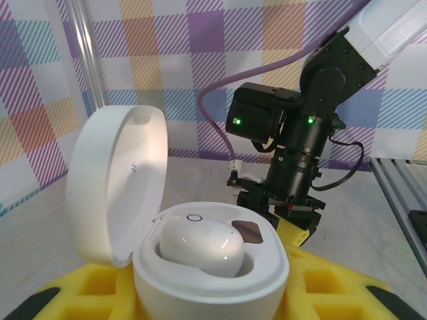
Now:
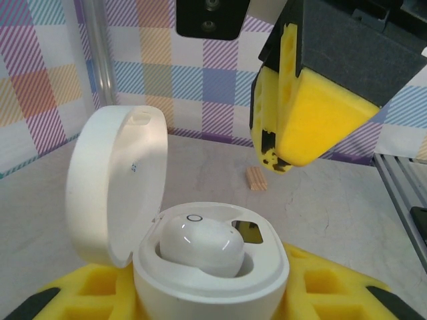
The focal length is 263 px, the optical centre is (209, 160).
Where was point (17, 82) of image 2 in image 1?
[16, 120]
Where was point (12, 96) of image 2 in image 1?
[12, 133]
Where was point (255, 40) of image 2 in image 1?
[240, 60]
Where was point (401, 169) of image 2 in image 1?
[399, 172]
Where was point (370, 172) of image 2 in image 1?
[367, 177]
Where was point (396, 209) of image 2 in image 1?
[395, 213]
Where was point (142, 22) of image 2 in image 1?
[132, 51]
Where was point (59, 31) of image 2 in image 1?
[54, 67]
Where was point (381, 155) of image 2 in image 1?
[378, 159]
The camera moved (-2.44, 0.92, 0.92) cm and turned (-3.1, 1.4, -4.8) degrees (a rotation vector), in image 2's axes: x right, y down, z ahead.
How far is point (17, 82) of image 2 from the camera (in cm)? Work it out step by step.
Same point in image 1: (16, 120)
Lens distortion: small
With the camera's turn undone = (16, 120) rotated by (3.1, -1.4, 4.8) degrees = (8, 88)
Shift in x = 8 - 17 = -9 px, too small to triangulate
Depth by eye: about 53.1 cm
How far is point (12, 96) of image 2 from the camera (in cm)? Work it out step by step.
Same point in image 1: (12, 133)
Lens distortion: small
With the camera's turn undone = (12, 133) rotated by (3.1, -1.4, 4.8) degrees = (4, 101)
Shift in x = 4 - 12 = -8 px, too small to triangulate
Depth by eye: about 52.6 cm
